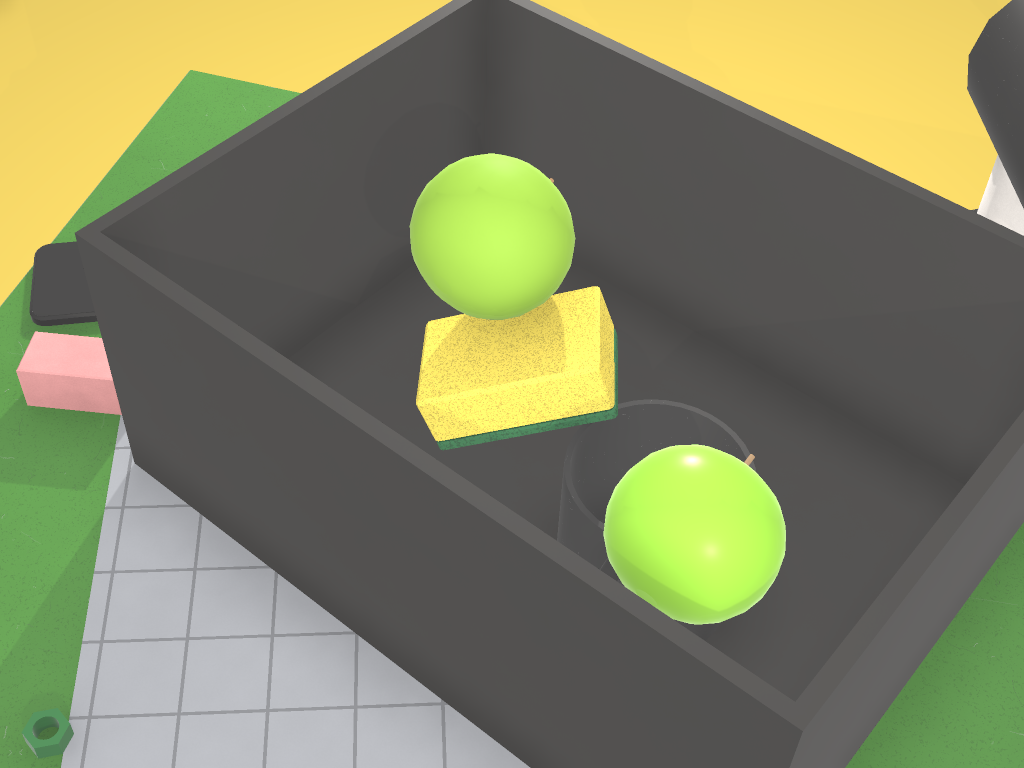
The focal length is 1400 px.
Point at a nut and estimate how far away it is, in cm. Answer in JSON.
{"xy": [53, 742], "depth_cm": 65.7}
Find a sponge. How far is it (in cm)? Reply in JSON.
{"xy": [519, 371], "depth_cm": 67.5}
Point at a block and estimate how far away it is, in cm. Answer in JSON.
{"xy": [67, 374], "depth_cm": 78.8}
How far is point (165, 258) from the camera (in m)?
0.71
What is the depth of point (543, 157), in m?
0.87
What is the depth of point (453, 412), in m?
0.69
